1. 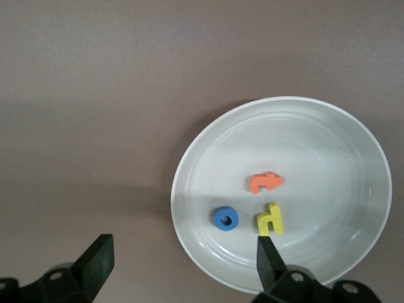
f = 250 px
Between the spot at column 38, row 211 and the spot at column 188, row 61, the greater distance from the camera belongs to the spot at column 38, row 211.
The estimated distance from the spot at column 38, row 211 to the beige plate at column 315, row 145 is 11.7 inches.
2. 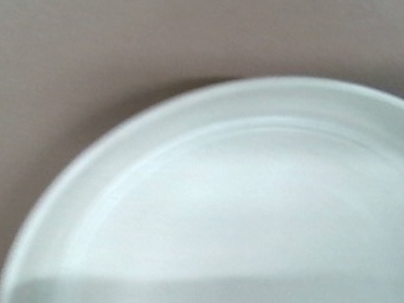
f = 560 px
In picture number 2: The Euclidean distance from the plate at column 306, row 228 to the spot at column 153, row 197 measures 2.3 inches.
